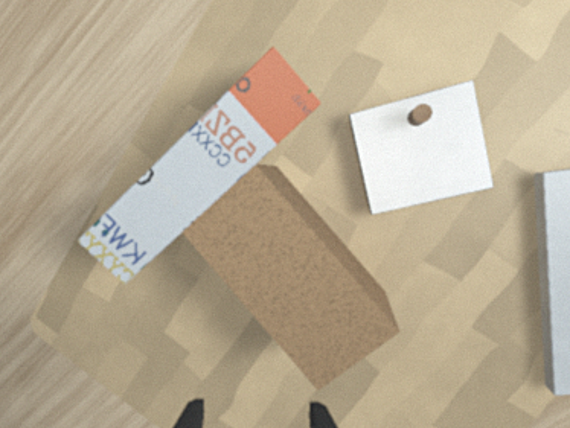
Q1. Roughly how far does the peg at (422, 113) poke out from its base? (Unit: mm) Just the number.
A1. 20

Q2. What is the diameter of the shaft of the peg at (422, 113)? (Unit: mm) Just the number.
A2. 10

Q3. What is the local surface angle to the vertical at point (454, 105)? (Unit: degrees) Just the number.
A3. 90

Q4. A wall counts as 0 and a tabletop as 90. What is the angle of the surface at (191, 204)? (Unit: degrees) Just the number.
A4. 77

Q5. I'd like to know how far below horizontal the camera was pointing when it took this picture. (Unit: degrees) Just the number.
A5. 81

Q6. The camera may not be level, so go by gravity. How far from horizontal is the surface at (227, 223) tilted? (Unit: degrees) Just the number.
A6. 0

